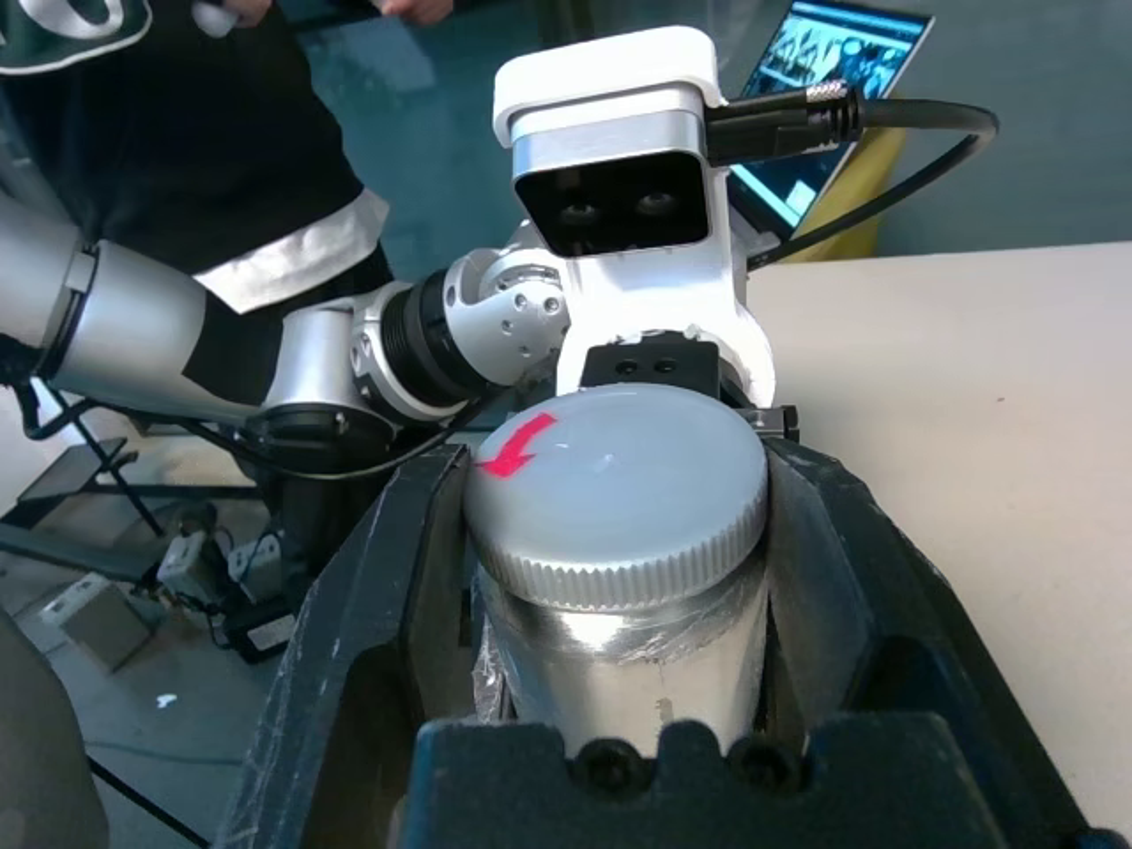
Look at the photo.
the grey cap near x=614, y=496_width	5.1 centimeters
distance from camera to the grey cap near x=614, y=496	11.6 centimeters
the red arrow near x=508, y=460 camera depth	12.9 centimeters
